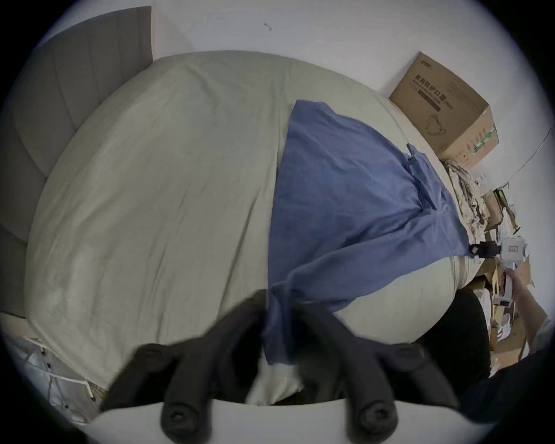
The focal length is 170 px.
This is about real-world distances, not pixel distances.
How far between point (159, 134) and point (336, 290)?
34.1cm

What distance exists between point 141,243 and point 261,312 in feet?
0.51

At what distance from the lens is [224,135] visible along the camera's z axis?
0.23m

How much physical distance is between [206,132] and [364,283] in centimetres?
31.0

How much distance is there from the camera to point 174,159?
0.633 feet

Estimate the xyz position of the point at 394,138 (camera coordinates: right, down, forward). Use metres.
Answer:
(0.384, -0.273, 0.413)

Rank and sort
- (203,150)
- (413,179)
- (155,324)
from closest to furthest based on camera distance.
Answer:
(155,324) → (203,150) → (413,179)

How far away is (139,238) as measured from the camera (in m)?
0.14

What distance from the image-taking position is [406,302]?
18.7cm

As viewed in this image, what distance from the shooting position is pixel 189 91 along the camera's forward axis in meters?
0.28

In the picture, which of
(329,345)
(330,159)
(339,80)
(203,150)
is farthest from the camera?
(339,80)

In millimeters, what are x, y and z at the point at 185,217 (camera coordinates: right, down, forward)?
(-101, -5, 166)

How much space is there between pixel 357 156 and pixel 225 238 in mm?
262

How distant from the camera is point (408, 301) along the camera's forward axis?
188mm

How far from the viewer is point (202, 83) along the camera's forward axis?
300 millimetres

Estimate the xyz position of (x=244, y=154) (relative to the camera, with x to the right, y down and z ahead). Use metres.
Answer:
(-0.047, -0.095, 0.221)

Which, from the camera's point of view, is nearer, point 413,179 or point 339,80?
point 413,179

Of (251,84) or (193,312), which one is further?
(251,84)

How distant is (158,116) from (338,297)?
41.4cm

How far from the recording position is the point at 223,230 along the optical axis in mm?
171

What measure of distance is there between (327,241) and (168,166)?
227 millimetres

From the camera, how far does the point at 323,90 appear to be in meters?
0.42
